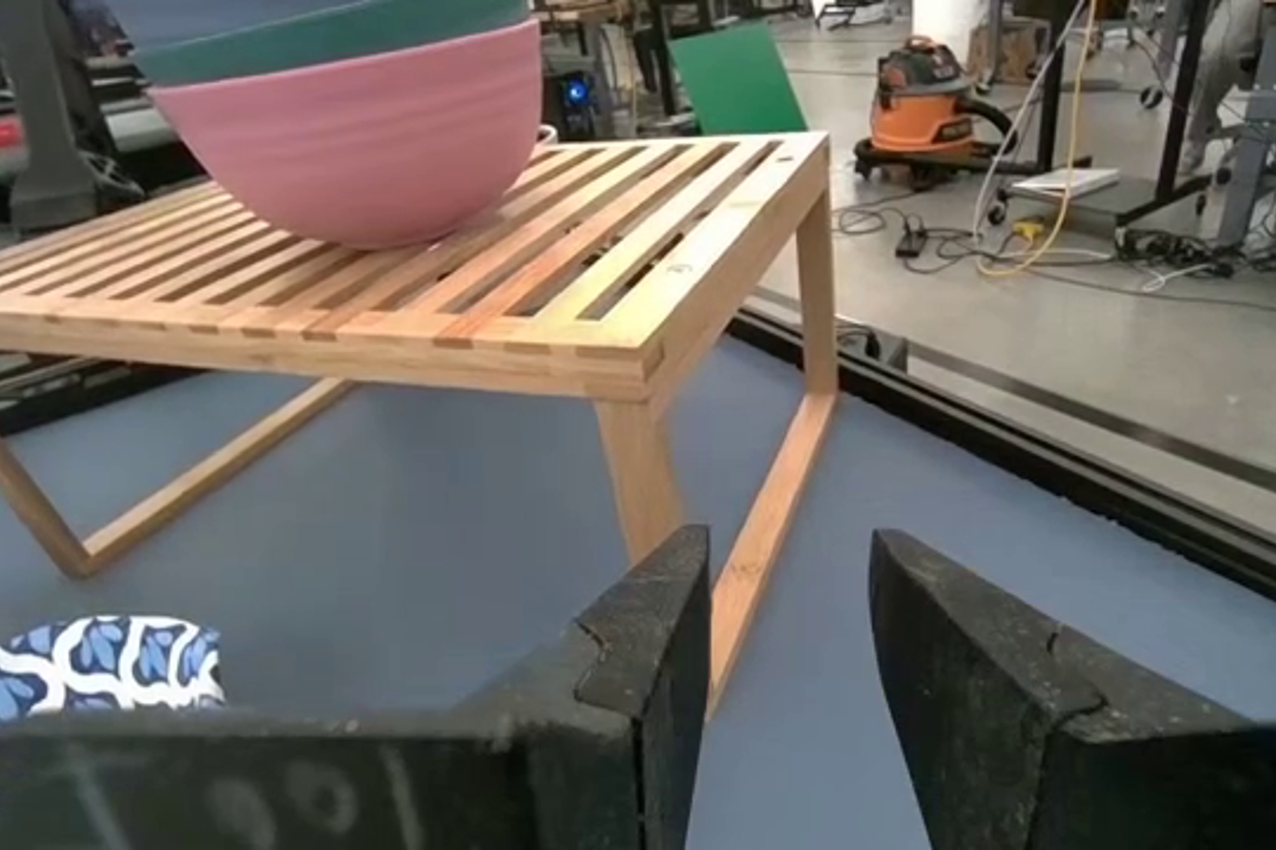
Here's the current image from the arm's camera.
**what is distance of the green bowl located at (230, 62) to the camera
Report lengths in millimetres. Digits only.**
258

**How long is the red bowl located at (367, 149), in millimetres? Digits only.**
124

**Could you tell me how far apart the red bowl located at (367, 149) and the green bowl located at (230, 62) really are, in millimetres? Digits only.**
50

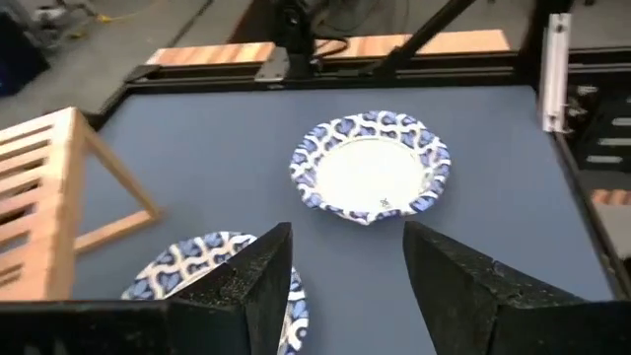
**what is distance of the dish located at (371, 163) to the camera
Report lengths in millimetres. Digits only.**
427

